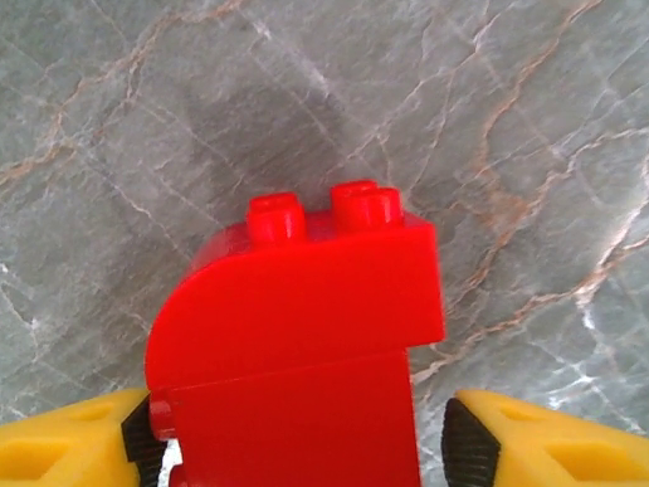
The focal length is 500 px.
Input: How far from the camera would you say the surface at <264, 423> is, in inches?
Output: 3.1 in
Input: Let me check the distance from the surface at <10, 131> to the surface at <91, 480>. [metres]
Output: 0.070 m
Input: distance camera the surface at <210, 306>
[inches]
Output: 2.9 in
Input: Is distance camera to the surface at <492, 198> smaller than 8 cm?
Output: No
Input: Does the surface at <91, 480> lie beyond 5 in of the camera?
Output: No
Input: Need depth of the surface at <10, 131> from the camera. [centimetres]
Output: 9.4 cm
